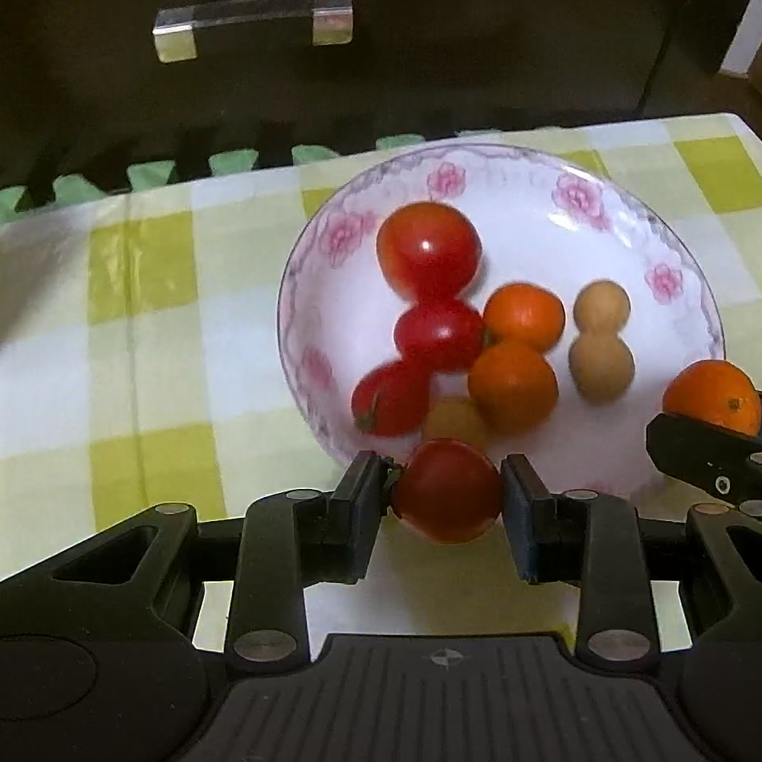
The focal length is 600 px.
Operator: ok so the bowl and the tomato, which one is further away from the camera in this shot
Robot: That would be the bowl.
